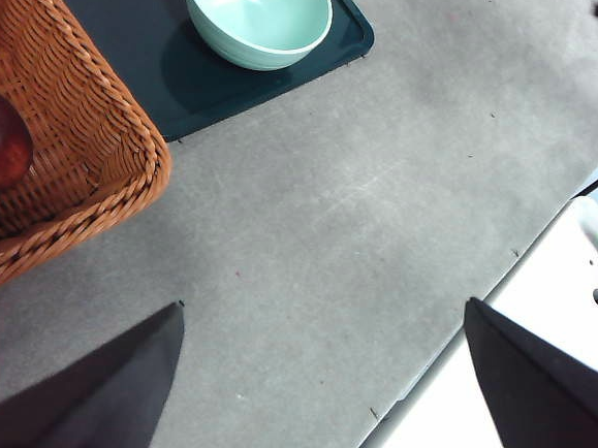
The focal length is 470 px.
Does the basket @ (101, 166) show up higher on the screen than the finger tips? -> Yes.
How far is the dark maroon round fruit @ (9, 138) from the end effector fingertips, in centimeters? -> Estimated at 22.0 cm.
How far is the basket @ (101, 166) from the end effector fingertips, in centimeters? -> Estimated at 23.8 cm.
